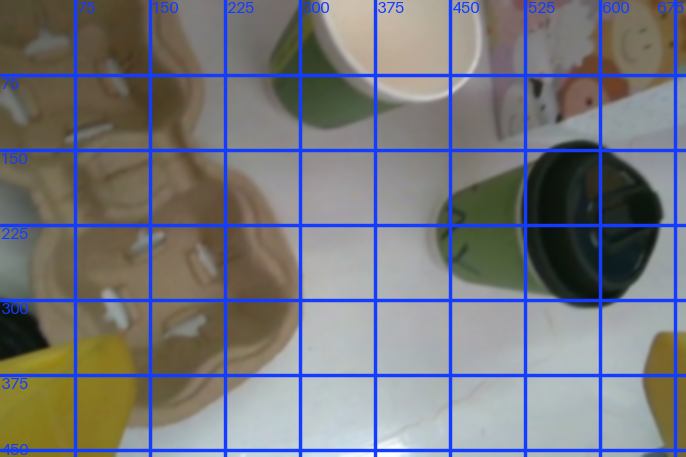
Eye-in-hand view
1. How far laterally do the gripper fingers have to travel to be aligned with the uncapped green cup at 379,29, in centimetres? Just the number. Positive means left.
0.3
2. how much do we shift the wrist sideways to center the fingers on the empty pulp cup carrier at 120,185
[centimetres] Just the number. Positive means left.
11.3
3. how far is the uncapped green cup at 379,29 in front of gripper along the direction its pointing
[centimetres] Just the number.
24.3
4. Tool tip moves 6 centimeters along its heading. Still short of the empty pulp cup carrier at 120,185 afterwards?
yep
